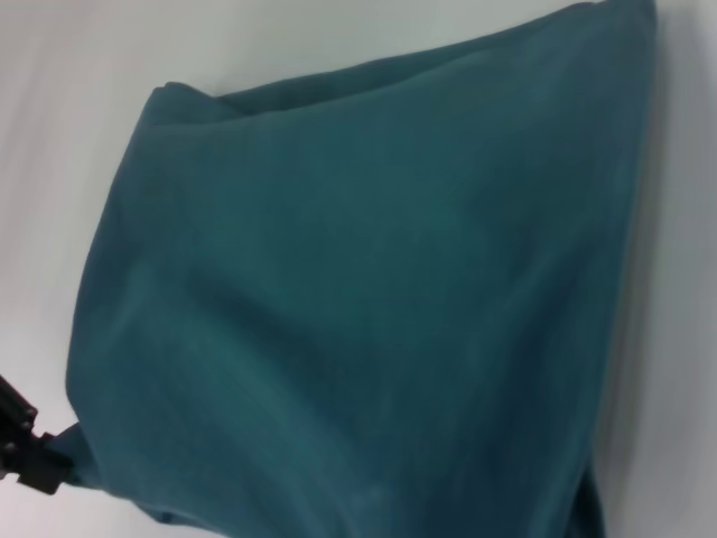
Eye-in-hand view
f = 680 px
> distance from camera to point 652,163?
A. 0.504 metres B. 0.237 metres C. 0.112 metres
B. 0.237 metres
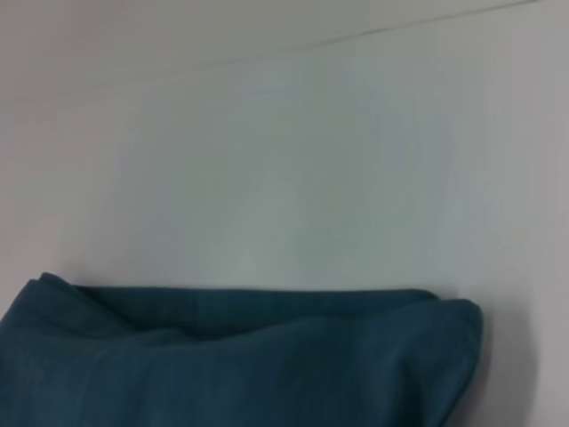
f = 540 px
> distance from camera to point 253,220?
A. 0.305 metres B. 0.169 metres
A. 0.305 metres
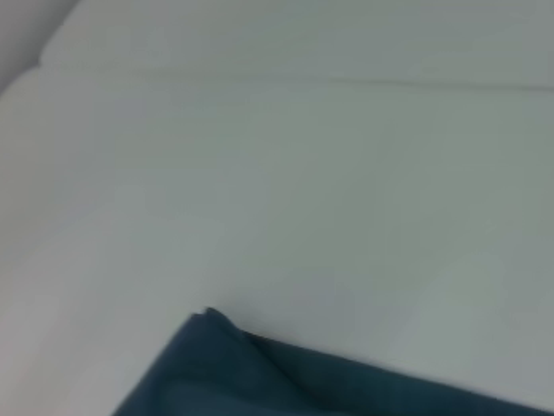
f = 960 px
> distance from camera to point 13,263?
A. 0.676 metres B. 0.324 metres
A. 0.676 metres
